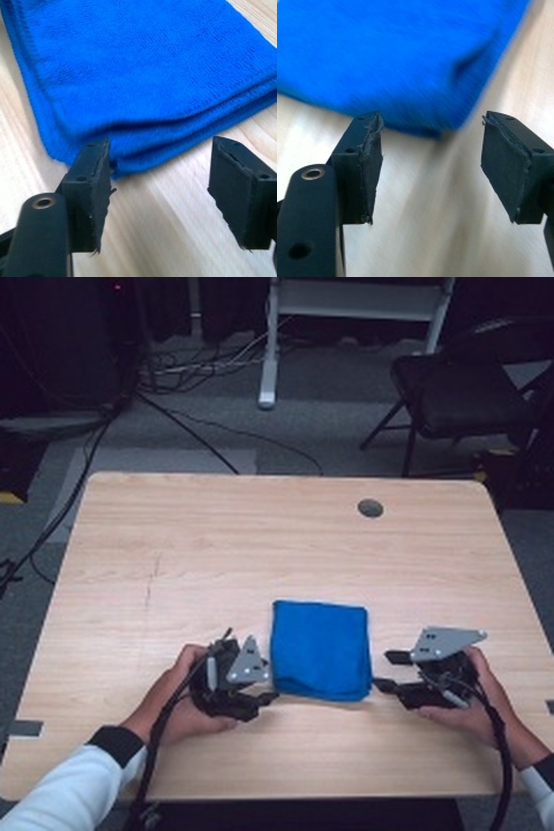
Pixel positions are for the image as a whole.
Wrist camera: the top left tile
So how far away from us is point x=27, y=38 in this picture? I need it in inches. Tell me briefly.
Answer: The distance from the camera to point x=27, y=38 is 7 in.
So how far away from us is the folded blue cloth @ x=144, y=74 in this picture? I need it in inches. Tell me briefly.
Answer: The distance from the camera to the folded blue cloth @ x=144, y=74 is 6 in.
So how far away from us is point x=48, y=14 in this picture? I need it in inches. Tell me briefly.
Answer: The distance from the camera to point x=48, y=14 is 7 in.
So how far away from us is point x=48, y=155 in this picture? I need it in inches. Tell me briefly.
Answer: The distance from the camera to point x=48, y=155 is 6 in.
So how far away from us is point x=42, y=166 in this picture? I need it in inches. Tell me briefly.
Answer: The distance from the camera to point x=42, y=166 is 5 in.
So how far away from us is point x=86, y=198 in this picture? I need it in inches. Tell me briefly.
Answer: The distance from the camera to point x=86, y=198 is 3 in.
